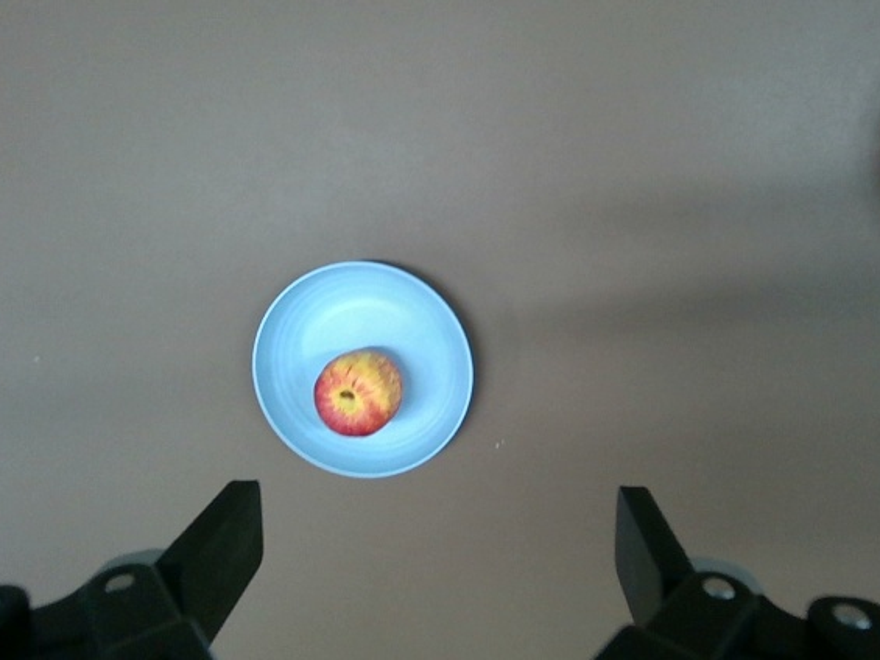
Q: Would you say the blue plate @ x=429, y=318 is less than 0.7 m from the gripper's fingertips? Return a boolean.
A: True
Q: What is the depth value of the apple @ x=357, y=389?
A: 0.499 m.
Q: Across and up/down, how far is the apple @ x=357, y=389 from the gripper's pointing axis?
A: Left: 0.090 m, down: 0.047 m.
